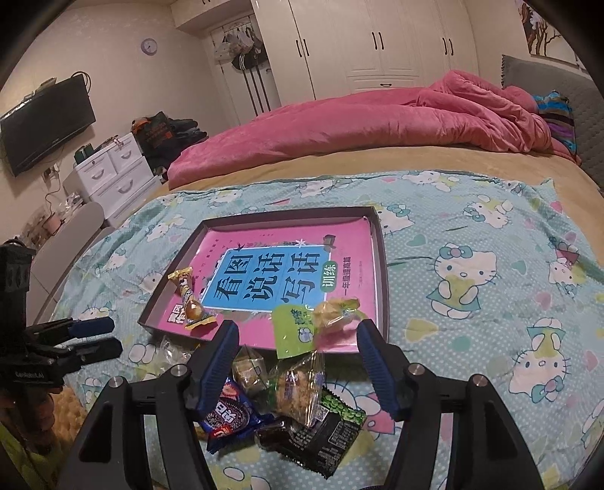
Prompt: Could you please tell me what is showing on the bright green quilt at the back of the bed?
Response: The quilt at the back of the bed is actually pink, not green, and it looks plain.

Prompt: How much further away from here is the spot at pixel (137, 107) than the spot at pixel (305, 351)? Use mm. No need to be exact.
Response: About 1163 mm

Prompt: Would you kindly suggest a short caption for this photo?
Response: Robot grippers near snacks on a bed

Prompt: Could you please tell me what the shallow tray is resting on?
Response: The tray is resting on a light blue Hello Kitty sheet spread over the bed.

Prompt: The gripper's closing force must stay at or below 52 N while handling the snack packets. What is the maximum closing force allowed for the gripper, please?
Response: 52 N

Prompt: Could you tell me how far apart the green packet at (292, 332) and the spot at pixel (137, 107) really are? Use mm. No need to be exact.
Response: About 2378 mm

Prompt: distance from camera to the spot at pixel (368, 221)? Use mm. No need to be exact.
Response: About 330 mm

